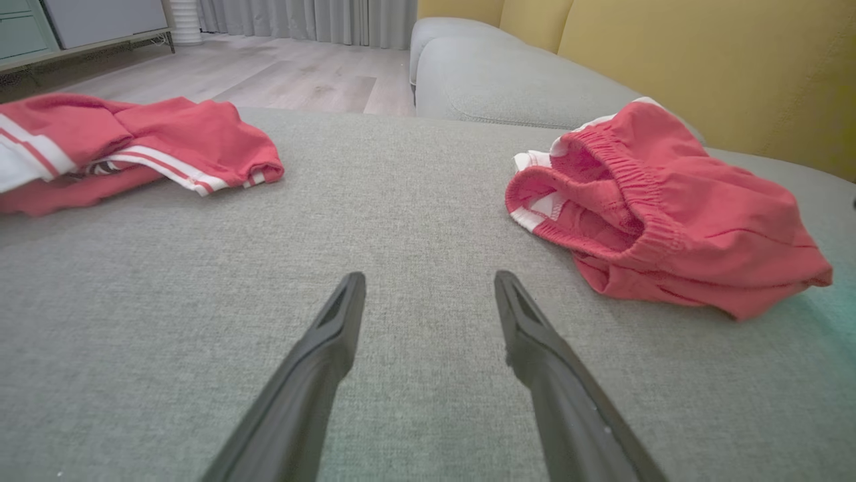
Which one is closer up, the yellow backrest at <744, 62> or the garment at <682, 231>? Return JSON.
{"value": "garment"}
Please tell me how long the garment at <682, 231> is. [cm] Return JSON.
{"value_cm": 15.2}
